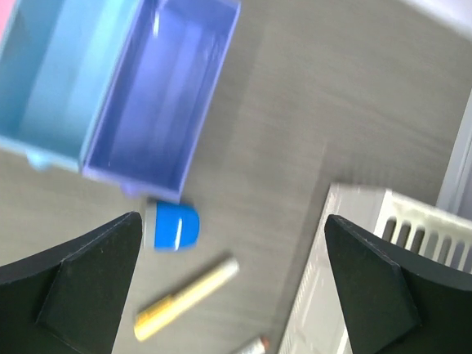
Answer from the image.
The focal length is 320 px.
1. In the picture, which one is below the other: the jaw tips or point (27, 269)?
point (27, 269)
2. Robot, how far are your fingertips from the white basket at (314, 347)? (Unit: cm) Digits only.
22.3
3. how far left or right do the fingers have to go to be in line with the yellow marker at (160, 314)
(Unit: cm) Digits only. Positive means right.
-7.1
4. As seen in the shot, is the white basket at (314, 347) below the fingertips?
yes
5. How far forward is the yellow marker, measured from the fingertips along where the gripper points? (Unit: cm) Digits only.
1.5
